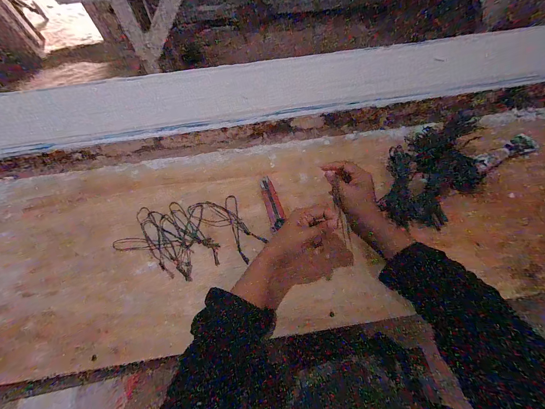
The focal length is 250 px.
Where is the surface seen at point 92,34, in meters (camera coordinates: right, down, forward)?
(-1.533, -1.449, 2.114)

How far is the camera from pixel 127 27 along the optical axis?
1128 mm

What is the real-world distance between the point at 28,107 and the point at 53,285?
427mm

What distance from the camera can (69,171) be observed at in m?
0.509

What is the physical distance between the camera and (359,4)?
1.124 m

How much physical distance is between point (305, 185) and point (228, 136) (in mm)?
196

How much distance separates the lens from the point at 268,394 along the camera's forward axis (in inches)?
12.75

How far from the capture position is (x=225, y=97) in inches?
21.75

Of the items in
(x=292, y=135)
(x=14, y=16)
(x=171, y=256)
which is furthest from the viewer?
(x=14, y=16)

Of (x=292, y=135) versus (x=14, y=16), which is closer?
(x=292, y=135)

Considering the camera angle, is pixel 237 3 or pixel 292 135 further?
pixel 237 3

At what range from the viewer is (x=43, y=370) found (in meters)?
0.337

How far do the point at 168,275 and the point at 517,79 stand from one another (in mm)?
895

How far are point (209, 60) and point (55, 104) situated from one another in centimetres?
91.9

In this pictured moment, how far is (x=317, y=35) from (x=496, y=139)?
1.012 meters

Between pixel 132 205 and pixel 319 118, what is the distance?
1.366 feet

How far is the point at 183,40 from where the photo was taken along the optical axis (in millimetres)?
1209

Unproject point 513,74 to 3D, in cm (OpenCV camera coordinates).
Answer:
(59.3, -32.0, 61.1)

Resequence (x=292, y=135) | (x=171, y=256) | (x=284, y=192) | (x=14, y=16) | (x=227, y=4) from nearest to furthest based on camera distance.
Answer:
1. (x=171, y=256)
2. (x=284, y=192)
3. (x=292, y=135)
4. (x=227, y=4)
5. (x=14, y=16)

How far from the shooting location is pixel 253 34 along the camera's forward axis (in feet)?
4.038

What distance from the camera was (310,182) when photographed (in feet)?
1.617

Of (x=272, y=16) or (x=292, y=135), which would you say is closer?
(x=292, y=135)

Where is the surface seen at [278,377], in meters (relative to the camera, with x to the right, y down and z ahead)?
(0.008, 0.238, 0.342)
